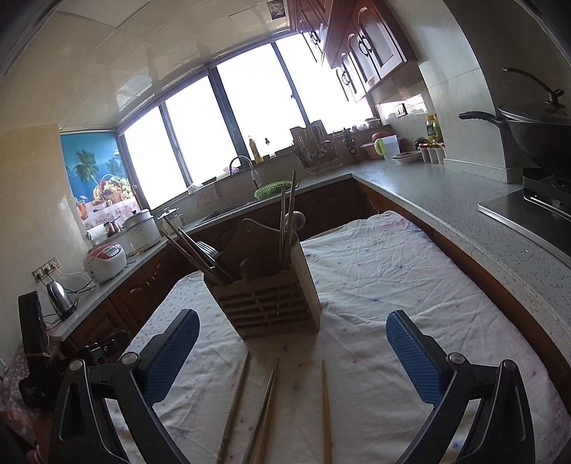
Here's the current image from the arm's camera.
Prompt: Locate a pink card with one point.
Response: No pink card visible.

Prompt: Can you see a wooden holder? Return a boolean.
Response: True

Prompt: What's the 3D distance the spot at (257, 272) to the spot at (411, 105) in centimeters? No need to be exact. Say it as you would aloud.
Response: One hundred fifty centimetres.

